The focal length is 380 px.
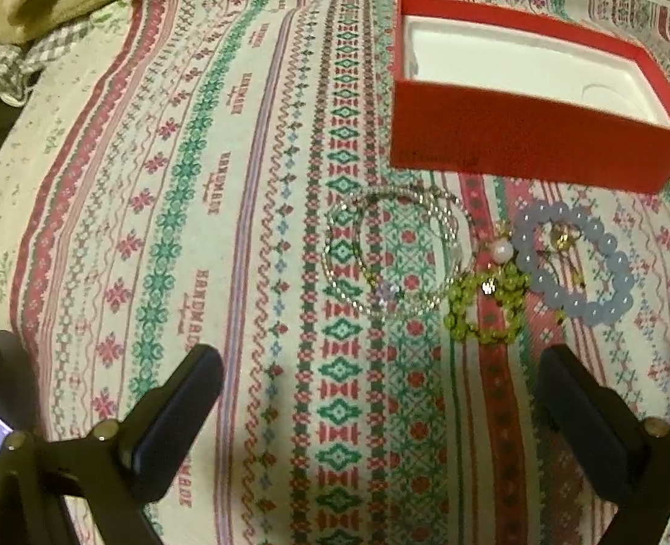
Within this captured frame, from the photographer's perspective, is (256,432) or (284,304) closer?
(256,432)

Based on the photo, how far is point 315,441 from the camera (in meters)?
0.14

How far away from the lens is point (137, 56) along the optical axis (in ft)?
0.96

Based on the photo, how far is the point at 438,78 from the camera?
0.557 feet

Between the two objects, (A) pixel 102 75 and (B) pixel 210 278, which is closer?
(B) pixel 210 278

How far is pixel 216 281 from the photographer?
0.17 m

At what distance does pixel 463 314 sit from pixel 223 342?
4.19 inches

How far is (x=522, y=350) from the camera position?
14.9 centimetres

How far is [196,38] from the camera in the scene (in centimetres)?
27.1

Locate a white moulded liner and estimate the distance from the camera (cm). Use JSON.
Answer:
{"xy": [526, 69], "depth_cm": 17.2}

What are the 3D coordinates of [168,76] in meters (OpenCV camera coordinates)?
(-0.137, -0.150, 0.248)

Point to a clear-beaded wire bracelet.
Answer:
(394,249)

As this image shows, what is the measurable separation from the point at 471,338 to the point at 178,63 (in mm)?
290

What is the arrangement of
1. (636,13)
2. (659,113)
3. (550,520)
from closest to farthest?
1. (550,520)
2. (659,113)
3. (636,13)

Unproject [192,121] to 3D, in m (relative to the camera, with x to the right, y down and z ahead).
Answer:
(-0.093, -0.093, 0.214)

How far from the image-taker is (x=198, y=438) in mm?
143

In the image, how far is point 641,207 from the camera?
169 millimetres

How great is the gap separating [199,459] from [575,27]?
31.3cm

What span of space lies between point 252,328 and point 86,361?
3.87 inches

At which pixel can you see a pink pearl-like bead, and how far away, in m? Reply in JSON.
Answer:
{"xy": [501, 249], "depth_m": 0.164}
